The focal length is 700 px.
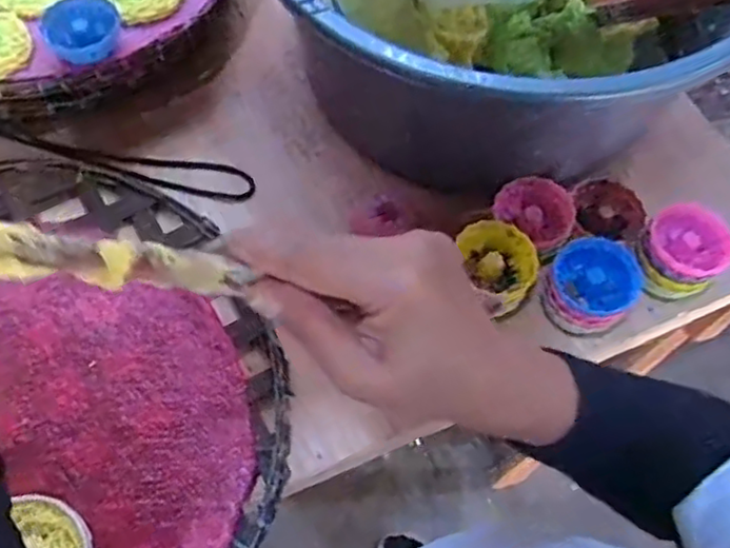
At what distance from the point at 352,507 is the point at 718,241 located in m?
0.983

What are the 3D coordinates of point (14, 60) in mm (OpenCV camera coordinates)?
(-275, -167, 541)

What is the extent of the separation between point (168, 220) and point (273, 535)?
95.6 centimetres

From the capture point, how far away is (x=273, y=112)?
2.075 feet

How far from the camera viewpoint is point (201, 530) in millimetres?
447

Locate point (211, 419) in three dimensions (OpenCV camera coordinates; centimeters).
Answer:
(-10.9, 10.3, 48.3)

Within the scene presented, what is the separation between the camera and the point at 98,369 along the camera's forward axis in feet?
1.638

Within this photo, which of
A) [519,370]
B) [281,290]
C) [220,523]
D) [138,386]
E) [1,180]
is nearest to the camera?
[281,290]

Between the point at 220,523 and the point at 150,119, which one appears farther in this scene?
the point at 150,119

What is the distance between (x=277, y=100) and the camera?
0.637 metres

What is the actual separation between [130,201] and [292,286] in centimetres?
34.2

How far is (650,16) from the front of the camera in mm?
575

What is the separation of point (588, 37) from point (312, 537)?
1.073 meters

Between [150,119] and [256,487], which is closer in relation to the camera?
[256,487]

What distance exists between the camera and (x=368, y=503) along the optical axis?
1.344 meters

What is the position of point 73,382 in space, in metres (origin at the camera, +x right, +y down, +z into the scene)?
(-0.212, 0.078, 0.495)

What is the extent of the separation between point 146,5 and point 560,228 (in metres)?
0.382

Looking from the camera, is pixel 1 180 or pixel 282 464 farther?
pixel 1 180

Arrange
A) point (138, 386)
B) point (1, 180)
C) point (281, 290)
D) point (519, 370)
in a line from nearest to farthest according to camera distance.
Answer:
1. point (281, 290)
2. point (519, 370)
3. point (138, 386)
4. point (1, 180)

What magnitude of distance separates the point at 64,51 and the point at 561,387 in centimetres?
45.8

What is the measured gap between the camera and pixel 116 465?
18.32 inches

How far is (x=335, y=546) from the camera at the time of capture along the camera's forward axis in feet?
4.395

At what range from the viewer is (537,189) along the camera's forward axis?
0.566 m
